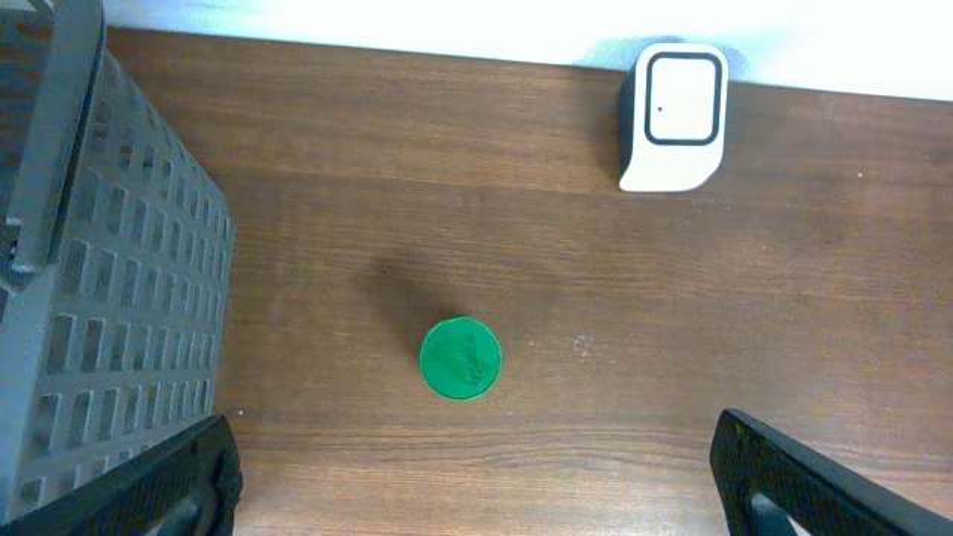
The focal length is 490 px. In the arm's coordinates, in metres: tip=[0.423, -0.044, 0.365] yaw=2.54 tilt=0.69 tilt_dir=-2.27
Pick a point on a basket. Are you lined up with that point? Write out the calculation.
Basket: at (116, 230)
Where the gripper would land if it went straight down: (449, 394)
Error right in the image ≈ -0.180 m
Error up in the image ≈ 0.087 m
Image right, in the arm's axes = (cos(yaw), sin(yaw)) = (cos(2.54), sin(2.54)) = (-0.824, 0.566)
Image up, in the arm's axes = (-sin(yaw), cos(yaw)) = (-0.566, -0.824)
Move = error right × image right + error up × image up = -0.180 × (-0.824, 0.566) + 0.087 × (-0.566, -0.824) = (0.099, -0.174) m
New position = tip + move = (0.423, -0.044) + (0.099, -0.174) = (0.522, -0.218) m
Distance to move = √(0.099² + (-0.174)²) = 0.200 m
Lined up (within 0.02 m)? 0.200 ≥ 0.02, so no
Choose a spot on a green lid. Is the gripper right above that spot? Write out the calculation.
Green lid: at (462, 355)
Where the gripper would land if it went straight down: (449, 394)
Error right in the image ≈ 0.010 m
Error up in the image ≈ 0.031 m
Image right, in the arm's axes = (cos(yaw), sin(yaw)) = (cos(2.54), sin(2.54)) = (-0.824, 0.566)
Image up, in the arm's axes = (-sin(yaw), cos(yaw)) = (-0.566, -0.824)
Move = error right × image right + error up × image up = 0.010 × (-0.824, 0.566) + 0.031 × (-0.566, -0.824) = (-0.026, -0.020) m
New position = tip + move = (0.423, -0.044) + (-0.026, -0.020) = (0.397, -0.064) m
Distance to move = √((-0.026)² + (-0.020)²) = 0.033 m
Lined up (within 0.02 m)? 0.033 ≥ 0.02, so no
